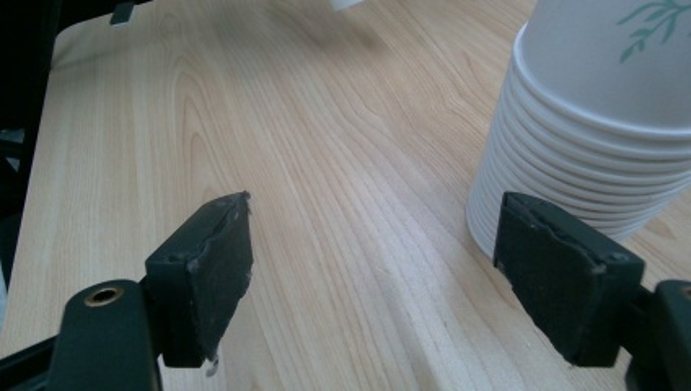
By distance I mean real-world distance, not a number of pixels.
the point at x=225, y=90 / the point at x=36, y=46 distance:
0.193m
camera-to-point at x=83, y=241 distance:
0.223m
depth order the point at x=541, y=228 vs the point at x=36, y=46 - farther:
the point at x=36, y=46
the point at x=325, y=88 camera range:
0.284m
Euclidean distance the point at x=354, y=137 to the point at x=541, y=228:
0.182m
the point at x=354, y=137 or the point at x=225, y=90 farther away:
the point at x=225, y=90
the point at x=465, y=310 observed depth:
0.173m
